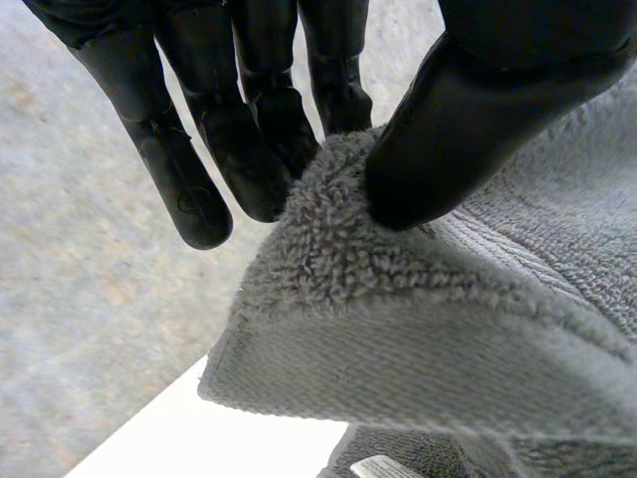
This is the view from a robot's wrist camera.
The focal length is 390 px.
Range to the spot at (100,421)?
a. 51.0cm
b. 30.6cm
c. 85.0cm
a
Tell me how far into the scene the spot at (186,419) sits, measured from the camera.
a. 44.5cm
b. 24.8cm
a
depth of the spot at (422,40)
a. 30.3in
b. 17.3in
a
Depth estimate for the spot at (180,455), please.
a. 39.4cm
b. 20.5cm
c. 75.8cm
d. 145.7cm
a
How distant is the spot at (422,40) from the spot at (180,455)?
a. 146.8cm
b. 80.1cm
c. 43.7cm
b
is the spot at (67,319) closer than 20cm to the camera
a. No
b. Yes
a
